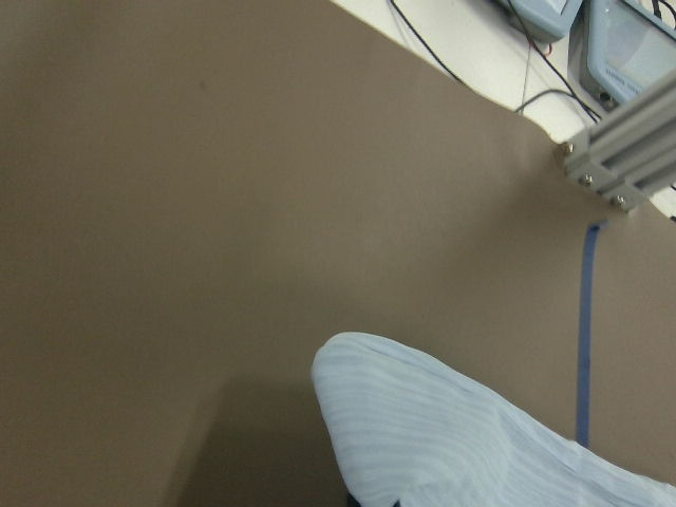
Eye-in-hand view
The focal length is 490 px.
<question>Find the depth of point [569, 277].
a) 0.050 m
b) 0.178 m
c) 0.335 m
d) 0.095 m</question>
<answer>c</answer>
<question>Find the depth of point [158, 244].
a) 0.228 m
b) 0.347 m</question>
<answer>a</answer>
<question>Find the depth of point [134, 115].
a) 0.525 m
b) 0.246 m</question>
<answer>b</answer>
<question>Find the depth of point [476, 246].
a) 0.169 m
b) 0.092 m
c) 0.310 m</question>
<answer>c</answer>
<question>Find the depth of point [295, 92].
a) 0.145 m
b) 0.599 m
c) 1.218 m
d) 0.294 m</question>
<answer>d</answer>
